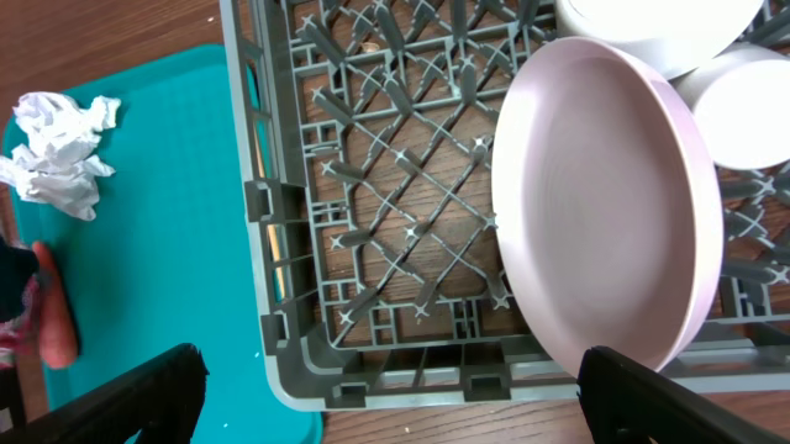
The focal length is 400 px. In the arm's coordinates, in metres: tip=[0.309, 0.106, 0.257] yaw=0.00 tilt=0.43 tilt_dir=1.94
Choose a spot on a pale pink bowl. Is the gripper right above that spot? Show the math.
Pale pink bowl: at (607, 201)
Spot straight below the gripper: (442, 252)
Gap right in the image ≈ 0.095 m
Gap up in the image ≈ 0.042 m
Image right, in the arm's axes = (cos(yaw), sin(yaw)) = (cos(0.00), sin(0.00)) = (1.000, 0.000)
Image up, in the arm's axes = (-sin(yaw), cos(yaw)) = (0.000, 1.000)
Move = gap right × image right + gap up × image up = 0.095 × (1.000, 0.000) + 0.042 × (0.000, 1.000) = (0.095, 0.042) m
New position = tip + move = (0.309, 0.106) + (0.095, 0.042) = (0.404, 0.148) m
Length of the move = √(0.095² + 0.042²) = 0.104 m
Lined up (within 0.02 m)? 0.104 ≥ 0.02, so no
